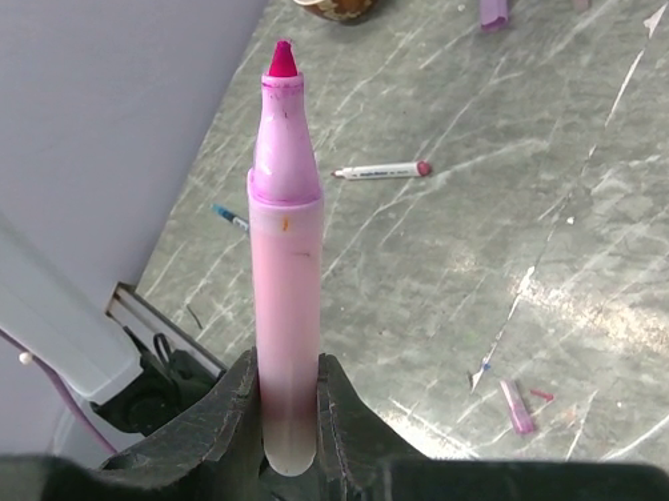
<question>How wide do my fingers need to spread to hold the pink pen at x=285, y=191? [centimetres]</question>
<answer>roughly 1.4 cm</answer>
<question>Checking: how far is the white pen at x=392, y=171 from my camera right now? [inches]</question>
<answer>roughly 19.5 in</answer>
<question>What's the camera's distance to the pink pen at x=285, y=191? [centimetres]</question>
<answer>roughly 9.5 cm</answer>
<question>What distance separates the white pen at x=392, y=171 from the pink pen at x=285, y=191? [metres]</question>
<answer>roughly 0.422 m</answer>
